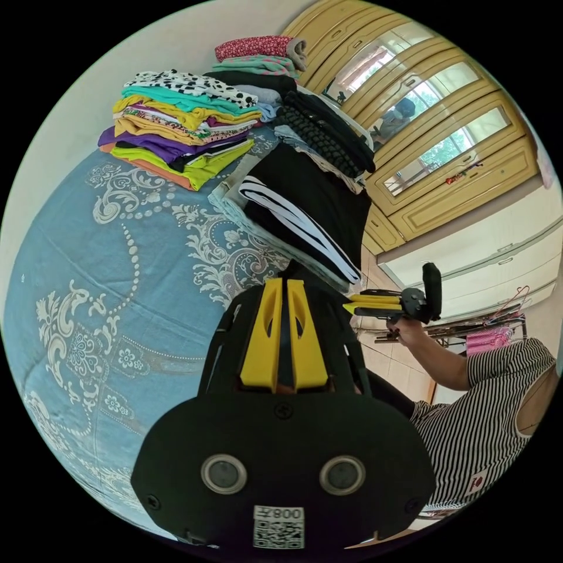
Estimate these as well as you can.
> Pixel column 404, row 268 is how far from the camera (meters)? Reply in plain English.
Pixel column 404, row 268 appears at a camera distance of 1.714 m.
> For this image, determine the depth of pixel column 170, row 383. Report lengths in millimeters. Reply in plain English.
Pixel column 170, row 383 is at a depth of 265 mm.
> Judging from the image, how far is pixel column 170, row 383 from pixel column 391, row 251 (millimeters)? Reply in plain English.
Straight-line distance, pixel column 170, row 383 to pixel column 391, row 251: 2191 mm.
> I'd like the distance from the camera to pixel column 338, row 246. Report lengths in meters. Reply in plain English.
The distance from the camera to pixel column 338, row 246 is 0.406 m.
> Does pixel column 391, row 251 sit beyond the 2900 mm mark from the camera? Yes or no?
no
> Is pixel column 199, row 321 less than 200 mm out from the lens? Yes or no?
no
